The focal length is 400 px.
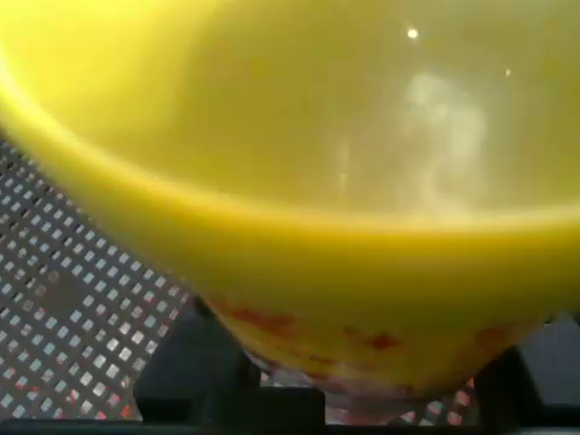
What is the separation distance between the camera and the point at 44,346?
25.8 centimetres

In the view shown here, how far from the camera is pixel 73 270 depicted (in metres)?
0.277

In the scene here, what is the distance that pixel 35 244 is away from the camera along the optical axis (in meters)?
0.289

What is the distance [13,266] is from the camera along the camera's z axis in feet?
0.937
